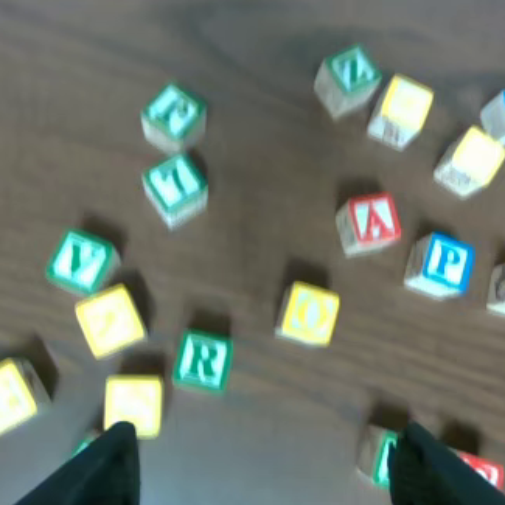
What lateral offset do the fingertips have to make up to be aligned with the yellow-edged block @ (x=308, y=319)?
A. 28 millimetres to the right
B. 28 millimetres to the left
A.
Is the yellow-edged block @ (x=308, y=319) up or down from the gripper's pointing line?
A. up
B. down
B.
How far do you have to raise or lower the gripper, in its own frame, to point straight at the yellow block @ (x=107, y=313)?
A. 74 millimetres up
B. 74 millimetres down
B.
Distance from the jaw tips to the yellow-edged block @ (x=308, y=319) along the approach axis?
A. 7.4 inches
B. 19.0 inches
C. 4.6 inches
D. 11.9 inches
A.
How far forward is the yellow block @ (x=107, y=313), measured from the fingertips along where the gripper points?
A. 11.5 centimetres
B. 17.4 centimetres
B.
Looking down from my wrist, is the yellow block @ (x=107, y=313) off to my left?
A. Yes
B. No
A.
